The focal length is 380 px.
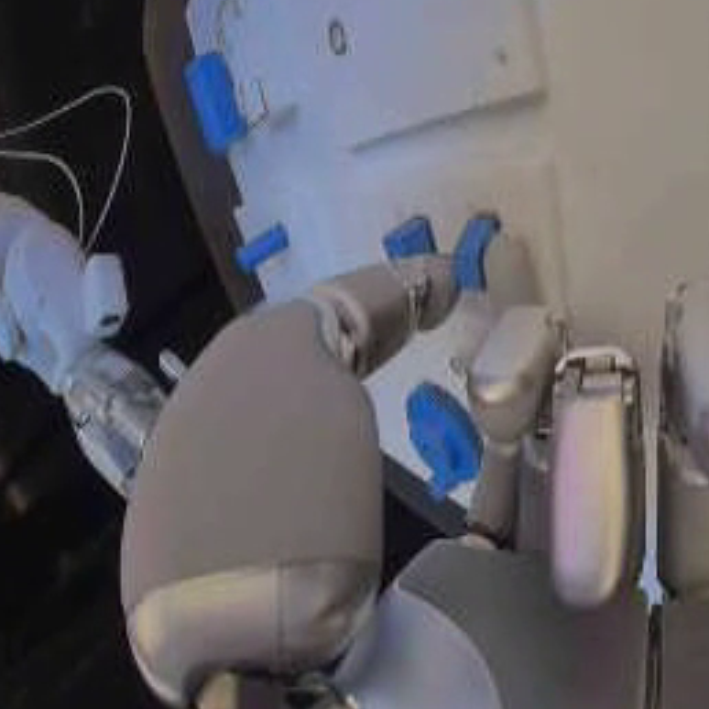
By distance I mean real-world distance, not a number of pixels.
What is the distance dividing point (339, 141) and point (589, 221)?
0.123 m

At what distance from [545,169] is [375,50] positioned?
0.253 ft

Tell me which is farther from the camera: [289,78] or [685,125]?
[289,78]

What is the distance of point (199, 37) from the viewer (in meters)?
0.272

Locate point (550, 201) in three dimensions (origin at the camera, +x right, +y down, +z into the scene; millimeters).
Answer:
(60, -39, 100)

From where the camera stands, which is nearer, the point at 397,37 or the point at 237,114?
the point at 397,37

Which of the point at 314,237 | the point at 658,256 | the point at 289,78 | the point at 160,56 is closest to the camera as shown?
the point at 658,256

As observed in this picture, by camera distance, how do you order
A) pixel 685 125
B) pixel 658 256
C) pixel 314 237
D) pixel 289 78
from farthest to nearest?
pixel 314 237, pixel 289 78, pixel 658 256, pixel 685 125

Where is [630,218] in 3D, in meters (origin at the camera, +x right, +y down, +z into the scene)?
(0.078, -0.032, 0.084)

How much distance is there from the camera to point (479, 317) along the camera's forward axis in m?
0.160

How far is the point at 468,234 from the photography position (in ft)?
0.403

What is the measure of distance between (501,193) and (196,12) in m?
0.304

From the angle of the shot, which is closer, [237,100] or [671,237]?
[671,237]

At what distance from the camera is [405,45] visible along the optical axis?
114 mm

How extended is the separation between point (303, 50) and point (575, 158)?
0.139 m

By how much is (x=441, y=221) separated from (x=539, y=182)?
0.160 ft

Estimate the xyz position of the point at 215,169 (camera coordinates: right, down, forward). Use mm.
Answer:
(-170, -169, 412)

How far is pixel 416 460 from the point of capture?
12.13 inches

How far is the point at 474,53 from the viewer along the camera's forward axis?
9.5cm

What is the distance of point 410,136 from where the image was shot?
0.465ft

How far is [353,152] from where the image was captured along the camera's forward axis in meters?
0.178

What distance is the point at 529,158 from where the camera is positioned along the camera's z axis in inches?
3.99

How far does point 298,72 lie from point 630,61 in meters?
0.161
